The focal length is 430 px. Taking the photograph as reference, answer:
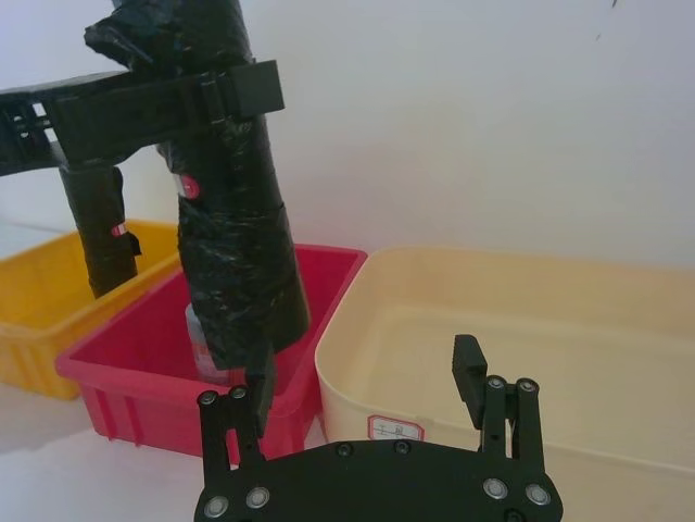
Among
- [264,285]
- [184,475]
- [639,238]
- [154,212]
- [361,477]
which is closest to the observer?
[361,477]

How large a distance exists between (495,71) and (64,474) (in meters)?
0.472

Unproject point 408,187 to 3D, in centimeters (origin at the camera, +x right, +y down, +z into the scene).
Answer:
(6.6, -8.2, 47.7)

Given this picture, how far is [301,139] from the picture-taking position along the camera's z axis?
0.502m

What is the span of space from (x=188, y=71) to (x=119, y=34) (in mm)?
24

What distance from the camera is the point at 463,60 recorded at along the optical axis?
1.299ft

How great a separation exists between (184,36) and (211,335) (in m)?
0.134

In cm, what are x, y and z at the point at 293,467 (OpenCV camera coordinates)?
(-1.4, 5.4, 11.1)

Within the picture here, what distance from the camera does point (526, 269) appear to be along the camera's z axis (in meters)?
0.431

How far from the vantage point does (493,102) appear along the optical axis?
0.402 meters

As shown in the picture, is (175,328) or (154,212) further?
(154,212)

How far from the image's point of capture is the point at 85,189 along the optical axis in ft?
1.368

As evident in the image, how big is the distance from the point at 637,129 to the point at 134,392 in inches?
17.57

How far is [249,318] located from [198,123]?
96mm

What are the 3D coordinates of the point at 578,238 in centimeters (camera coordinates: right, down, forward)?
(23.0, -2.3, 42.7)

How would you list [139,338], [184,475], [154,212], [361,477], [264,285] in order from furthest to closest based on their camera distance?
1. [154,212]
2. [139,338]
3. [184,475]
4. [264,285]
5. [361,477]

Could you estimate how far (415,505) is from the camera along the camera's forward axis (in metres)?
0.099

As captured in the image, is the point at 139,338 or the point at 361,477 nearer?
the point at 361,477

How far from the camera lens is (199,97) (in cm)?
15.0

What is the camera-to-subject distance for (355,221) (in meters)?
0.524

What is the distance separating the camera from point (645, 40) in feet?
1.109

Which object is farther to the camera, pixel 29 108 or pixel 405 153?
pixel 405 153

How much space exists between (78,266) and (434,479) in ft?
1.816
